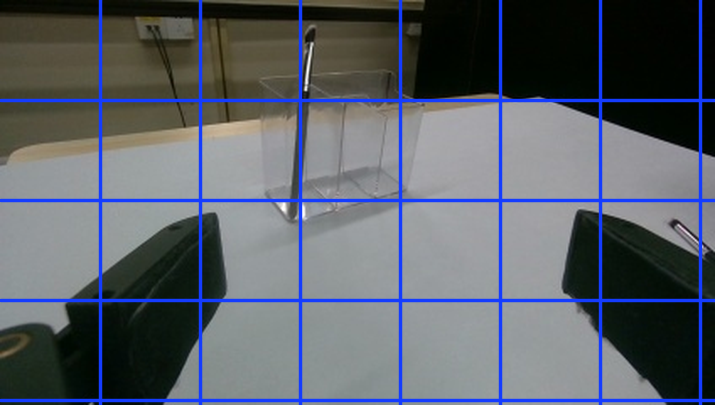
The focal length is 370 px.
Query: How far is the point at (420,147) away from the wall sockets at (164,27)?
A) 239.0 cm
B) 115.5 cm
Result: B)
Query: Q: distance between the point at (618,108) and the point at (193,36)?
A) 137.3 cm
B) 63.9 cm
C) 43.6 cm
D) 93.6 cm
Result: A)
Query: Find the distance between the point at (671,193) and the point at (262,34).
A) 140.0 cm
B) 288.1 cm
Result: A)
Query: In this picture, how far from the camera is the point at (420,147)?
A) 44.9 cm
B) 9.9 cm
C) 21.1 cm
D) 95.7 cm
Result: A)
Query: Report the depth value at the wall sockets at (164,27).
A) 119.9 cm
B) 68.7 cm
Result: A)
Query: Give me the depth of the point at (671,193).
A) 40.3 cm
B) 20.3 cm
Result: A)
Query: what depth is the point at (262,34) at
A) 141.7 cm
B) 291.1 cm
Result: A)
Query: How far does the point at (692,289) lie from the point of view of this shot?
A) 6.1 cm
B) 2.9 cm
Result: A)
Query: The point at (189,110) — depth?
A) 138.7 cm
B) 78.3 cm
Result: A)
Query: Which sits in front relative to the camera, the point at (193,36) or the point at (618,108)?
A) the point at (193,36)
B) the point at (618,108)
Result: B)
